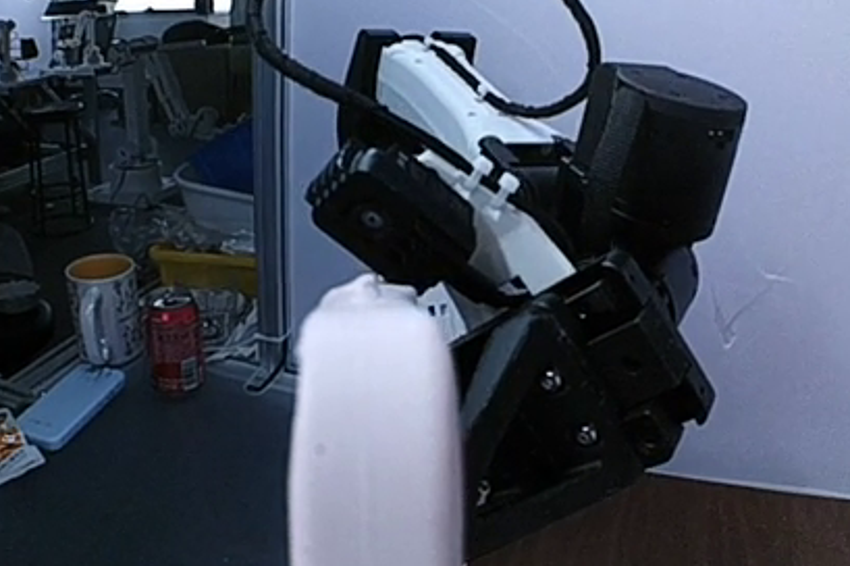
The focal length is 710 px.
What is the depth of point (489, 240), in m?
0.237
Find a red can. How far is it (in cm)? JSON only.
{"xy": [177, 344], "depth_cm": 75.3}
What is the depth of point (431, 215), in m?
0.220
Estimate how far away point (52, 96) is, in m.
3.735
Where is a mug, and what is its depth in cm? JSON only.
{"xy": [104, 309], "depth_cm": 79.1}
